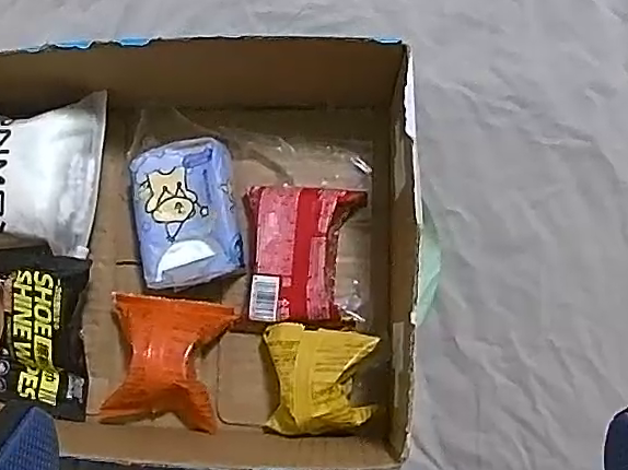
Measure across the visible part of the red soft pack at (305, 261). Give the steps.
Real size: about 9.4 cm
Endpoints: (305, 187), (305, 324)
Size in the image = 324 - 187 = 137 px
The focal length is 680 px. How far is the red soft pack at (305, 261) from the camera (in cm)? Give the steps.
Distance from the camera = focal length * real size / size in the image = 680 * 9.4 / 137 = 46.7 cm
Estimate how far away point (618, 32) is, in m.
0.52
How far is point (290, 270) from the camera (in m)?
0.45
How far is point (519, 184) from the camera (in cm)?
49.9
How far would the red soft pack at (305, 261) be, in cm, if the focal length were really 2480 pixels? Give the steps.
Distance from the camera = focal length * real size / size in the image = 2480 * 9.4 / 137 = 170.2 cm
